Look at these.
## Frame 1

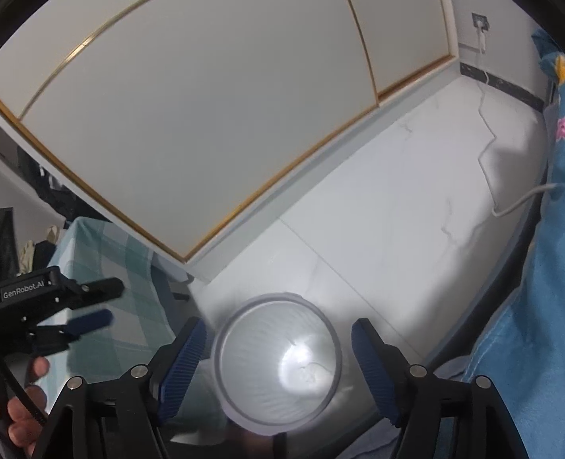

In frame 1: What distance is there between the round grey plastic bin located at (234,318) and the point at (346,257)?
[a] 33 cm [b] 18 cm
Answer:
a
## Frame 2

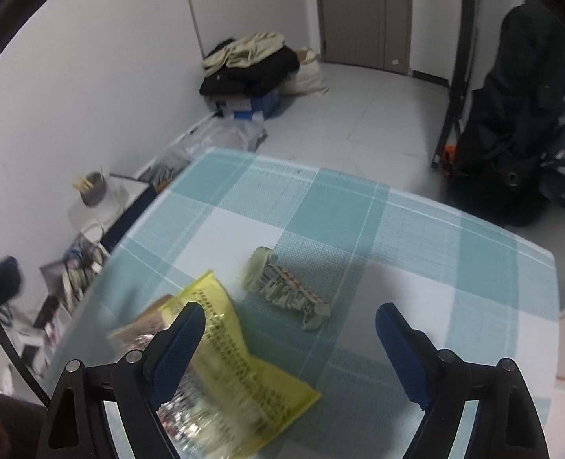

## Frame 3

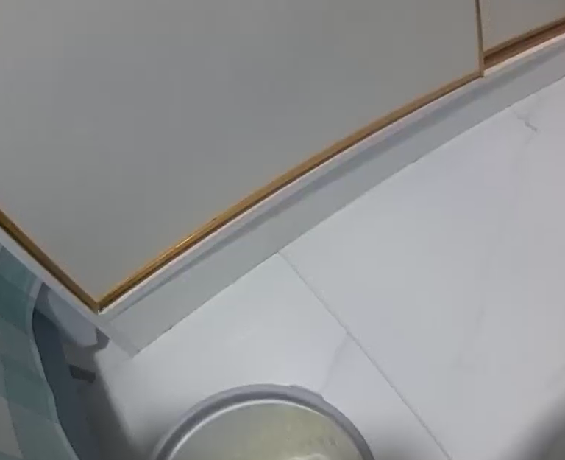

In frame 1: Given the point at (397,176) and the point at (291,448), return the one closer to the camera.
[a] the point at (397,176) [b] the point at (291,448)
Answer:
b
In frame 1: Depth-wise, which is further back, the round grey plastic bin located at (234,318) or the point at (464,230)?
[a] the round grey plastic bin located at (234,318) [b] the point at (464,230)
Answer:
b
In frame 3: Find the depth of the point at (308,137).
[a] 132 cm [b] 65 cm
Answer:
b
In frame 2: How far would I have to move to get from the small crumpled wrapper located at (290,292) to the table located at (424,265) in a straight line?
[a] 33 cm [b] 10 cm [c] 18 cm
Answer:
b
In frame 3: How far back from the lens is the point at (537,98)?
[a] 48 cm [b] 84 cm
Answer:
b
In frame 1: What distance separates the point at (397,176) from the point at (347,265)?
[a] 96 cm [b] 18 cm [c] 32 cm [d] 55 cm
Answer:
c
